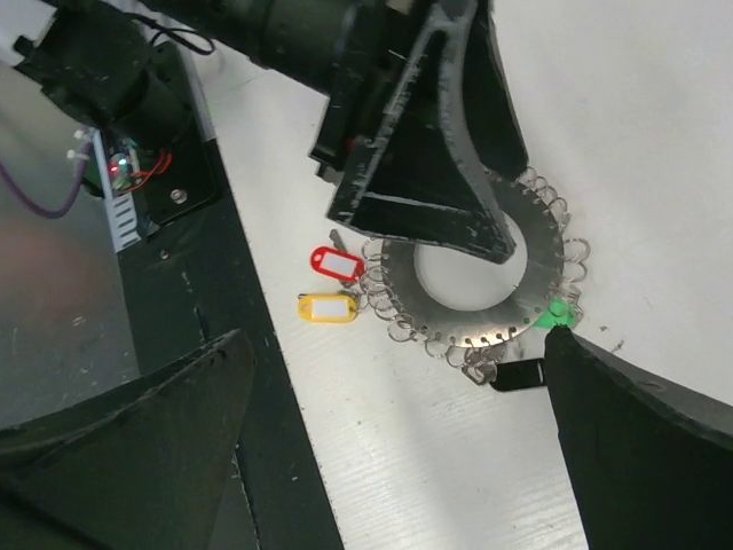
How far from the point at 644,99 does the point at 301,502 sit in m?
0.406

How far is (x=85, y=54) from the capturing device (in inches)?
14.73

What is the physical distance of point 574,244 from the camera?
359 mm

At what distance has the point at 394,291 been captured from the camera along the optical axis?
15.23 inches

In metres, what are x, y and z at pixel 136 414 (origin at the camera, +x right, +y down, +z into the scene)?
(-0.039, 0.024, 0.087)

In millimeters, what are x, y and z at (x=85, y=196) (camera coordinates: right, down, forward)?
(-277, -77, 508)

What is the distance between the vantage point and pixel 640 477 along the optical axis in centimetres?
8.5

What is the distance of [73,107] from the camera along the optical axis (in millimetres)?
388

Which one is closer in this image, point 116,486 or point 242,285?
point 116,486

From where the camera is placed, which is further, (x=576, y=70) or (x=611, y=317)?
(x=576, y=70)

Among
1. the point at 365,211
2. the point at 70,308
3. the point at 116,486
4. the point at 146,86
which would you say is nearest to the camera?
the point at 116,486

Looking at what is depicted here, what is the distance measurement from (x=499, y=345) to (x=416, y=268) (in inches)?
3.43

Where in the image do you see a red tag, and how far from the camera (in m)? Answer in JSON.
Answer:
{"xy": [336, 264], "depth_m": 0.408}

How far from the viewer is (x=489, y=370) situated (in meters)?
0.353

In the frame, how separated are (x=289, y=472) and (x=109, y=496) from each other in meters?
0.323

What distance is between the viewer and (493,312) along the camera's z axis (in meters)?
0.361

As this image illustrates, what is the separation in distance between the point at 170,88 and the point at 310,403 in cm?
33.1

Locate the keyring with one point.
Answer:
(452, 315)

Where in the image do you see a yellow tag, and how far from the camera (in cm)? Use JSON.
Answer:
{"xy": [329, 307], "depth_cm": 40.0}

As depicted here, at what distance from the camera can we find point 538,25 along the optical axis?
414mm
